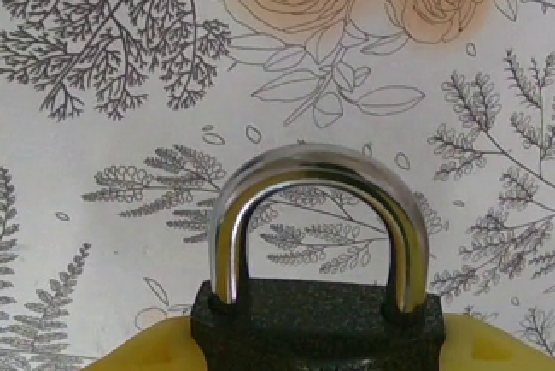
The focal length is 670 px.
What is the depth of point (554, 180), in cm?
22.3
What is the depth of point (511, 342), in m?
0.080
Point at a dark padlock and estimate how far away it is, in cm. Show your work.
Position in the image: (323, 370)
Endpoints: (192, 320), (443, 320)
Span in pixels = 443 - 192 = 251 px
Actual span ≈ 3.2 cm
Distance from the camera = focal length · actual span / span in pixels = 670 · 3.2 / 251 = 8.5 cm
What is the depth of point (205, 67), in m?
0.156
